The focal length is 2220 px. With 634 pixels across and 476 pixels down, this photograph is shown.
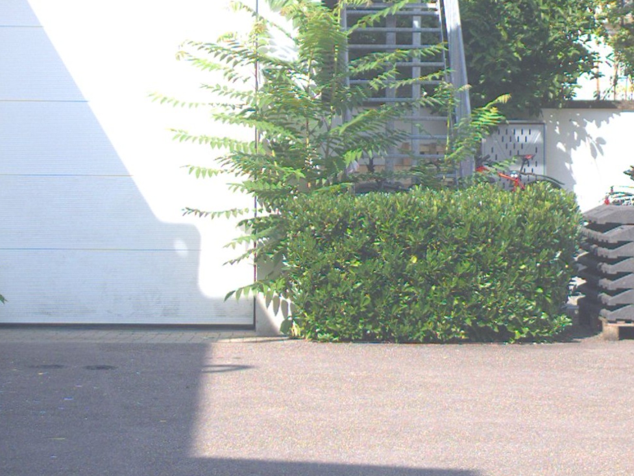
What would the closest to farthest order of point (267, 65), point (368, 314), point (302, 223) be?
1. point (368, 314)
2. point (302, 223)
3. point (267, 65)

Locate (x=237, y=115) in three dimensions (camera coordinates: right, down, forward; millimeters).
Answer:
(-655, -1009, 18408)

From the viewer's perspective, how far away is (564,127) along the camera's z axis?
93.8 ft

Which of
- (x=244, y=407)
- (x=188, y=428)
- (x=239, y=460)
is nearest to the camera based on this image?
(x=239, y=460)

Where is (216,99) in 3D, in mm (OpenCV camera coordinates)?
(-838, -1146, 18465)

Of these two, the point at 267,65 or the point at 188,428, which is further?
the point at 267,65

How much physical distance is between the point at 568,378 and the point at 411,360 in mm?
1282

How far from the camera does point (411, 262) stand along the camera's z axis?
1573 centimetres

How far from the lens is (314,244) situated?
1591 centimetres

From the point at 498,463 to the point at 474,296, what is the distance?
5700 mm

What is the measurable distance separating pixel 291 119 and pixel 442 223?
236 cm

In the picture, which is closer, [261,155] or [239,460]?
[239,460]

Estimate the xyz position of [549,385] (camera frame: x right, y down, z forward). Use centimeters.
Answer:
(142, 90, 1366)

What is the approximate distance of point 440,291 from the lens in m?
15.8

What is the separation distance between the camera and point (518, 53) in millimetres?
28110

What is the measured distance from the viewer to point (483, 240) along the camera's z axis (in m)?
15.8

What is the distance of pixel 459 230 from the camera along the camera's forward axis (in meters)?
15.8

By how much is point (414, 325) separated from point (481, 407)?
3.37m

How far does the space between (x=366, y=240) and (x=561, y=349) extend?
160 centimetres

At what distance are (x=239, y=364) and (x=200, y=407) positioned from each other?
7.55 ft

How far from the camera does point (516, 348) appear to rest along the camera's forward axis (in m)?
15.8

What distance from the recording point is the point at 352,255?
15864 mm

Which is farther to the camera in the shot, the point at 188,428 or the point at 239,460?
the point at 188,428
